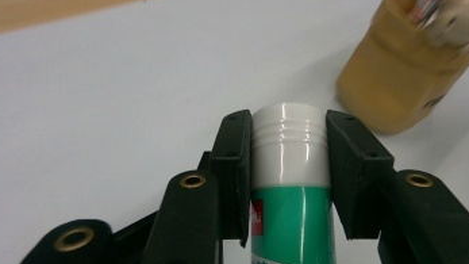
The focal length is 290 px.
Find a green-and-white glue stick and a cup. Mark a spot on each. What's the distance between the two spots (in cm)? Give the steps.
Green-and-white glue stick: at (292, 215), depth ≈ 8.6 cm
Cup: at (399, 73), depth ≈ 18.2 cm
Gap across the image ≈ 10.0 cm
Depth gap = 18.2 - 8.6 = 9.6 cm
Distance = sqrt(gap across the image^2 + depth gap^2) = sqrt(10.0^2 + 9.6^2) = 13.9 cm
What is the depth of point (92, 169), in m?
0.170
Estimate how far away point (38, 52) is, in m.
0.222
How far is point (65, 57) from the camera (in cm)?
22.2
